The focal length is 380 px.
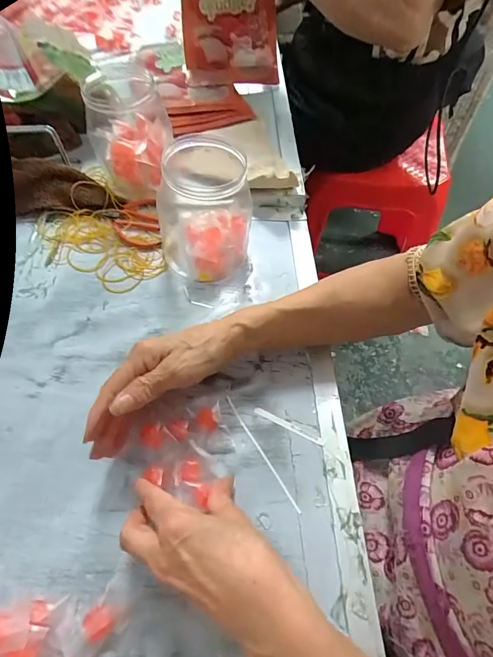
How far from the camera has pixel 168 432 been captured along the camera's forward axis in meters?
0.35

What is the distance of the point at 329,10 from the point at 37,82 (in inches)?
15.82

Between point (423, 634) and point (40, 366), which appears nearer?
point (423, 634)

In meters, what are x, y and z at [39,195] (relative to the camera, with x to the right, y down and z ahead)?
(-0.262, -0.168, 0.483)

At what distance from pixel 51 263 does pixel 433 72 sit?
693mm

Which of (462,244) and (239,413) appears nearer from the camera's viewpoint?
(462,244)

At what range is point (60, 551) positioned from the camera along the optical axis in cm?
32.0

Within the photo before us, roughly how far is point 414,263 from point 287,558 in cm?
28.1

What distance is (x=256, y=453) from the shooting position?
1.170ft

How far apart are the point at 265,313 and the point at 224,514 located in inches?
6.79

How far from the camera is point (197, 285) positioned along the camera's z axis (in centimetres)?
44.6

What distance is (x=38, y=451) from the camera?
360mm

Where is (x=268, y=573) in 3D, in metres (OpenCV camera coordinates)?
(0.013, 0.149, 0.232)

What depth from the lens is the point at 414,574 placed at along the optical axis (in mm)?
318

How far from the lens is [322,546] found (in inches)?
12.65

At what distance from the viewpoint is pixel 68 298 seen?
17.17 inches

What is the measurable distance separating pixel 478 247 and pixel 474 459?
147mm

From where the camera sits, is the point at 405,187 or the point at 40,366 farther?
the point at 405,187

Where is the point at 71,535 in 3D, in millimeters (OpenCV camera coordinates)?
(-150, 177, 327)

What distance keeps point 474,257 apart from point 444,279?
2.7 cm

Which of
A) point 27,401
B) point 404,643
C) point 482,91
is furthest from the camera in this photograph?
point 482,91

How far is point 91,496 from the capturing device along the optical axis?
0.34 metres

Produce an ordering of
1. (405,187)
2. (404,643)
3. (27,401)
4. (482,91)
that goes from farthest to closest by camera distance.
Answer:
(482,91) → (405,187) → (27,401) → (404,643)
